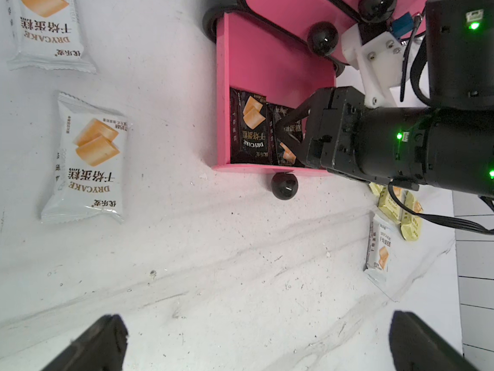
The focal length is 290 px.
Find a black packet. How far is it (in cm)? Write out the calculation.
Pixel: (250, 118)
Opposite edges: (250, 92), (250, 163)
Size in pixels = 163 - 92 = 71 px
Real size ≈ 7.0 cm
Distance = focal length × real size / size in pixels = 290 × 7.0 / 71 = 28.6 cm
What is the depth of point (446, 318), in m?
0.595
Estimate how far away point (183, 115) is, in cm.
28.3
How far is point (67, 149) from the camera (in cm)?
20.9
